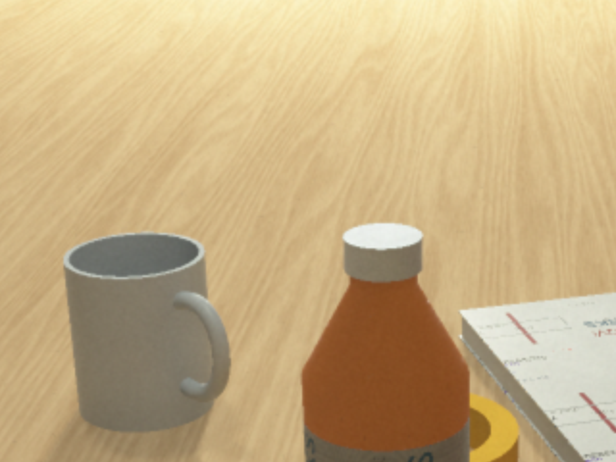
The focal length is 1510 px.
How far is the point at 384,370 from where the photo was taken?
56.1cm

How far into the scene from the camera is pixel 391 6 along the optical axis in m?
2.051

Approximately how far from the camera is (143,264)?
0.888m

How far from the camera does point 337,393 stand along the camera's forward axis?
1.854 feet

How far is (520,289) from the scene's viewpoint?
1.029 m

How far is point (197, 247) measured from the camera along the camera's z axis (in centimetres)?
85.8
